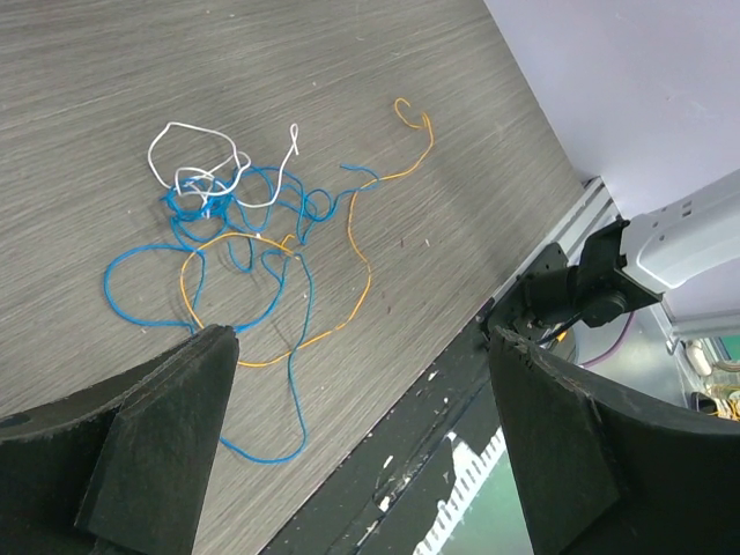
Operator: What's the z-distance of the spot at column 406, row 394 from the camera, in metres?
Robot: 0.421 metres.
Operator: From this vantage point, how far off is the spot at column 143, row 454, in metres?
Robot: 0.087 metres.
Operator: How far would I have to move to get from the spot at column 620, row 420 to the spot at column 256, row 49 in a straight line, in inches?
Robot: 17.0 inches.
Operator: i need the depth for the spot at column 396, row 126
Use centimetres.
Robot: 48.9 centimetres.
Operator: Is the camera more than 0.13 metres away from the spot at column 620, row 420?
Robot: No.
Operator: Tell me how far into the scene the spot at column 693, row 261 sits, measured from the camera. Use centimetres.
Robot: 38.7 centimetres.
